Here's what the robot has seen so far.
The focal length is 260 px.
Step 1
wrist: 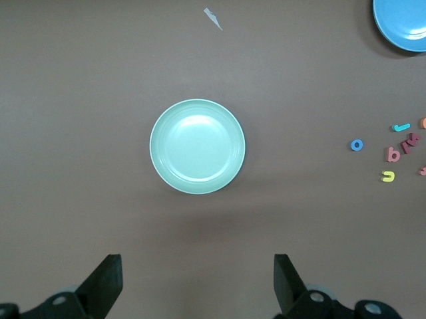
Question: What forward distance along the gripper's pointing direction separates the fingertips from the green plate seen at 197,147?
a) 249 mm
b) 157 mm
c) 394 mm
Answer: c

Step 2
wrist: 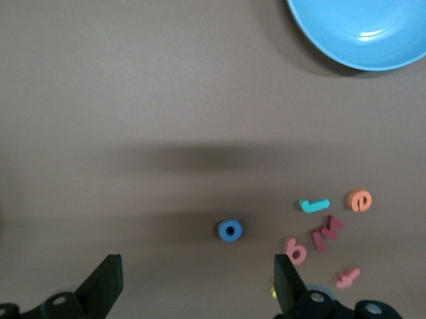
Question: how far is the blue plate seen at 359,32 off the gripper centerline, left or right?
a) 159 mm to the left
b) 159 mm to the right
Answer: b

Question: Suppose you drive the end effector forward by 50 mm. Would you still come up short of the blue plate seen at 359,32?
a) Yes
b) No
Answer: a

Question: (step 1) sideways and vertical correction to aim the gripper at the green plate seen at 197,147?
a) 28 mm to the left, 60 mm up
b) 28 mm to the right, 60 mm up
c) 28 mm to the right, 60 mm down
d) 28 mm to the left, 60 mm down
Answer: a

